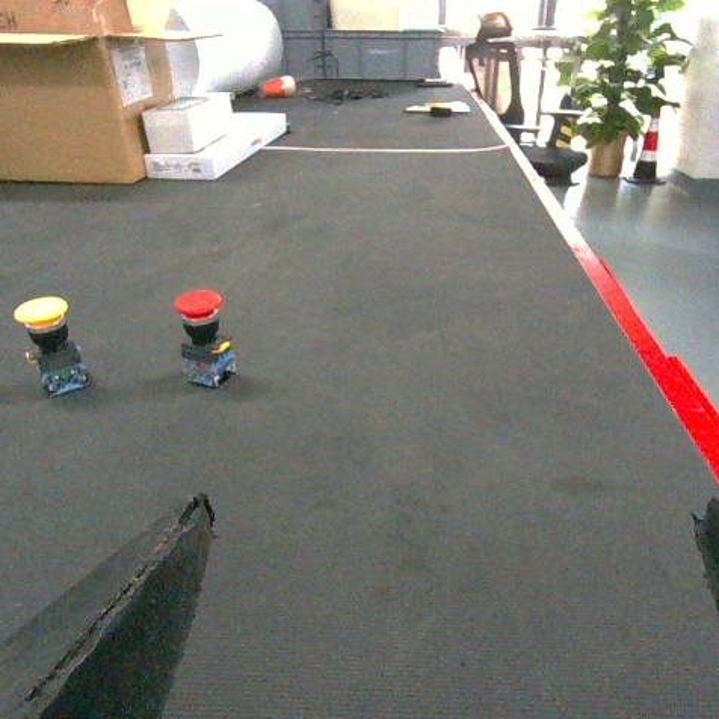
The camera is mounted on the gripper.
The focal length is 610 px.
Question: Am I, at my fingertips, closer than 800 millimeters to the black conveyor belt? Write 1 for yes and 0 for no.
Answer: 1

